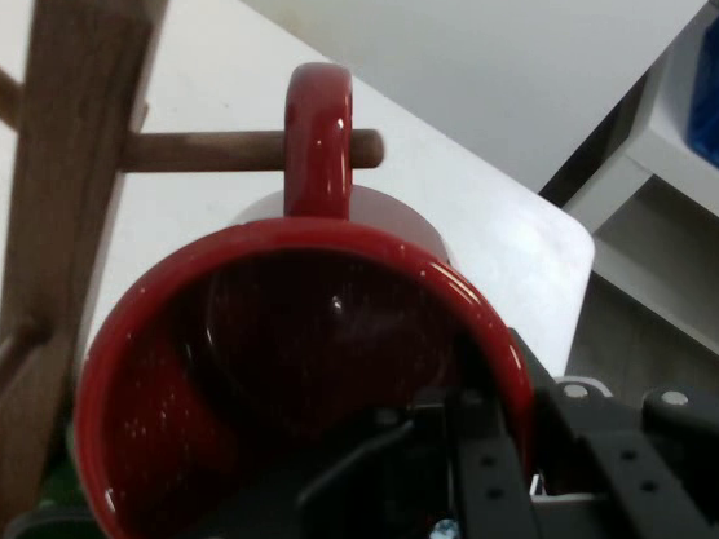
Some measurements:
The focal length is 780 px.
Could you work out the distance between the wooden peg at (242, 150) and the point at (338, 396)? I'd say 0.087 meters.
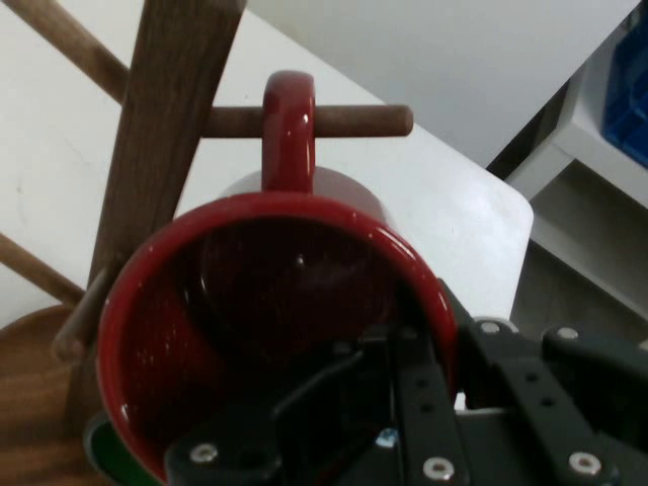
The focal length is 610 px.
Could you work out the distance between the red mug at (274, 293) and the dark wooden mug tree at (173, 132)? I'd say 0.077 meters.
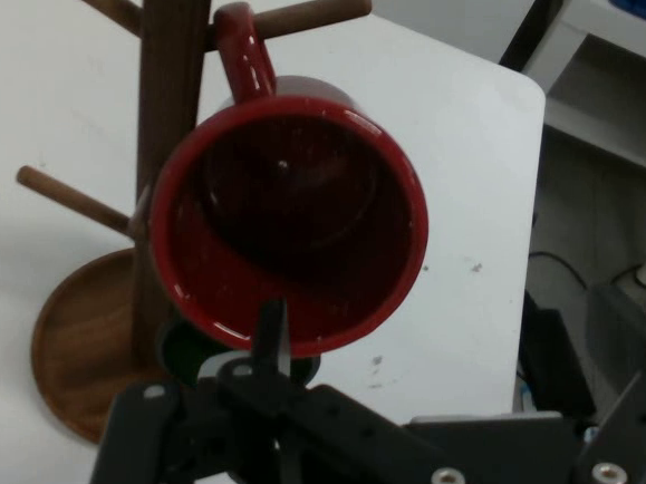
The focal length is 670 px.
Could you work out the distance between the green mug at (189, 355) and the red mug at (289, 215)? I'd say 0.115 meters.
